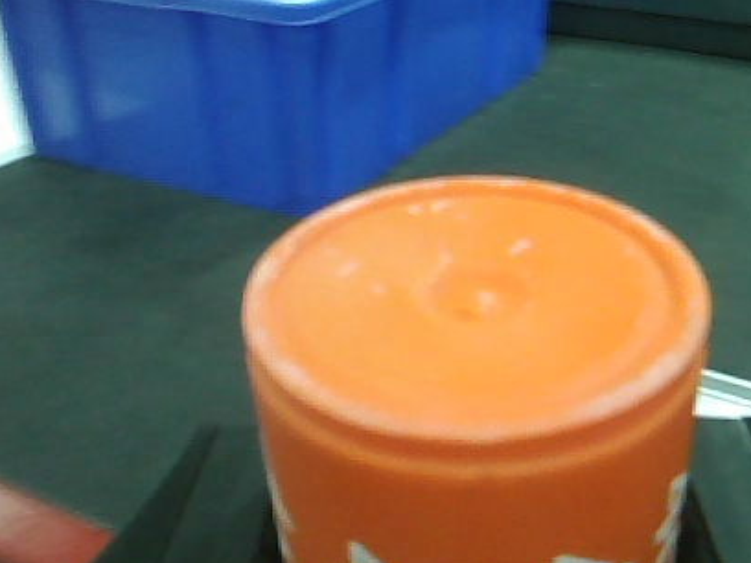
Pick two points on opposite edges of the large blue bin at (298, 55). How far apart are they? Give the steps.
Real size: about 53.9 cm
Edge pixels: (24, 101), (545, 14)
Size in the image = sqrt((545 - 24)^2 + (101 - 14)^2) = 528 px
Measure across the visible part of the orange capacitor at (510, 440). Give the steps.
Real size: about 4.0 cm
Edge pixels: (264, 440), (689, 440)
Size in the image = 689 - 264 = 425 px
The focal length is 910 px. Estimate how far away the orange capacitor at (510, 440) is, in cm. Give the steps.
Distance = focal length * real size / size in the image = 910 * 4.0 / 425 = 8.6 cm
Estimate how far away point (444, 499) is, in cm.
7.5
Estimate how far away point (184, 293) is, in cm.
61.6
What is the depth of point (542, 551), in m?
0.078
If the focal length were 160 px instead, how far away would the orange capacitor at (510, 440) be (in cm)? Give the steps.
Distance = focal length * real size / size in the image = 160 * 4.0 / 425 = 1.5 cm
